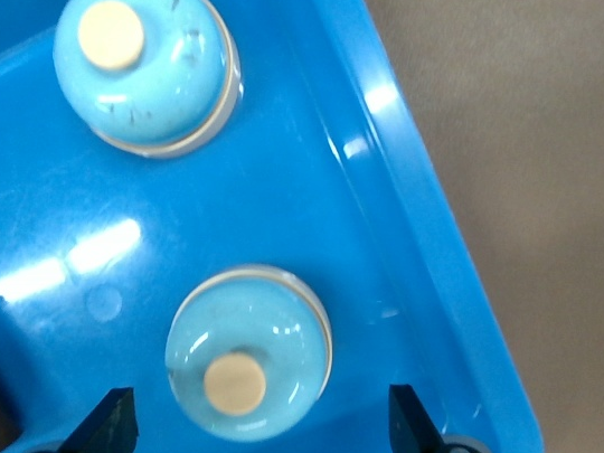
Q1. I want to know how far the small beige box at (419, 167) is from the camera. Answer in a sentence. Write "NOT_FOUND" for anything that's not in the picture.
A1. NOT_FOUND

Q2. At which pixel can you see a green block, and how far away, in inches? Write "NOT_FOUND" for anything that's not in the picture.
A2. NOT_FOUND

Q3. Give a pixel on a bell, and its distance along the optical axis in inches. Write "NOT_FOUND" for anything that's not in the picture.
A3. (248, 354), 5.4 in

